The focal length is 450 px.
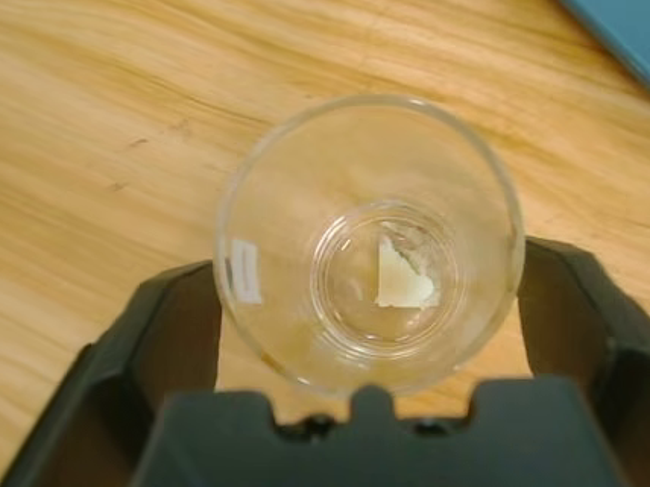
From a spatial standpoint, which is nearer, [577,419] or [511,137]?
[577,419]

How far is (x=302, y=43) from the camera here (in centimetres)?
21.4

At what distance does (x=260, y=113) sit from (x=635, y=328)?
0.586 feet

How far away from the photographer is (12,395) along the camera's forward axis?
0.219 metres

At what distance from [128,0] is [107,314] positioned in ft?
0.494

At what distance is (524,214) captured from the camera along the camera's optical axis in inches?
7.01

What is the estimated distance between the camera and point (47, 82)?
0.242 meters

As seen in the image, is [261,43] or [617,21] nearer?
[617,21]

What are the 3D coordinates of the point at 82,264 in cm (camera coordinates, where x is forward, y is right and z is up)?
(22.1, -11.2, -1.1)

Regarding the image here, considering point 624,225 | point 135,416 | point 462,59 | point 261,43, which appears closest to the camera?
point 135,416

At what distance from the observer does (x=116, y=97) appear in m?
0.231

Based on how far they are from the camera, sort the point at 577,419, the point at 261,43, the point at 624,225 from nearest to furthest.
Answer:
the point at 577,419
the point at 624,225
the point at 261,43

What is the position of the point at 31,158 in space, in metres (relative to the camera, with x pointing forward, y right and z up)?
(0.237, -0.141, 0.040)

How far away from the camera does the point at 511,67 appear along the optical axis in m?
0.190

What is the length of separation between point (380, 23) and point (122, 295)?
0.548 feet

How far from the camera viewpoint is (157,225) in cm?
21.6

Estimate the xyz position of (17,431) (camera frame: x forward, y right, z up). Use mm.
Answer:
(215, -143, -88)

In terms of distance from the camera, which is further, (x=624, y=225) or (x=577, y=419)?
(x=624, y=225)

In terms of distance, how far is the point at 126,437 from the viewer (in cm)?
7.5

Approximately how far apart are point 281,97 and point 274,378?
12.3 centimetres

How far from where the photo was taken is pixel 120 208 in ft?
0.726

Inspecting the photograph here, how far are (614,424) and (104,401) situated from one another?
0.084 meters

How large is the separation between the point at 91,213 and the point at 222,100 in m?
0.080
